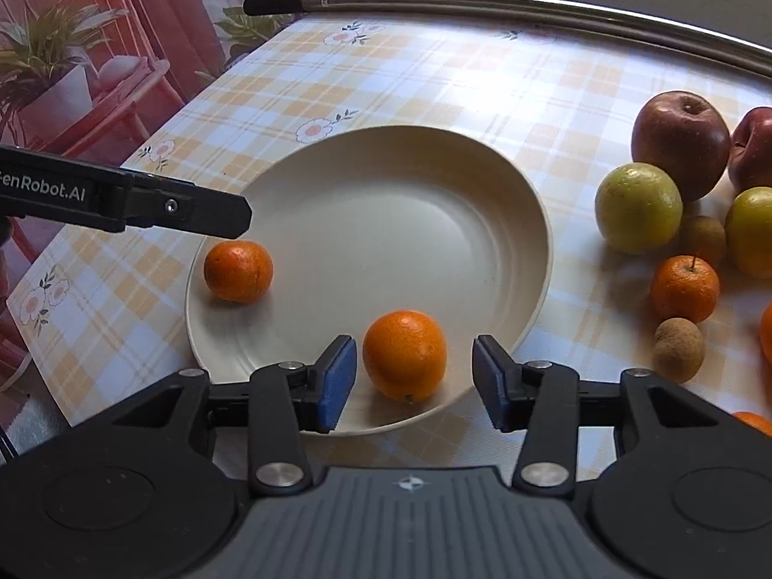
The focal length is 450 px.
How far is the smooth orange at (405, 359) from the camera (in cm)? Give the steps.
True size ≈ 3.8 cm
Edges: (405, 310), (405, 402)
Size in pixels = 402 - 310 = 92 px
Distance = focal length × true size / size in pixels = 450 × 3.8 / 92 = 18.6 cm
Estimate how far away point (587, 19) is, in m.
0.38
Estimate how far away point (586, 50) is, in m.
0.36
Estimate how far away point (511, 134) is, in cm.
30.3
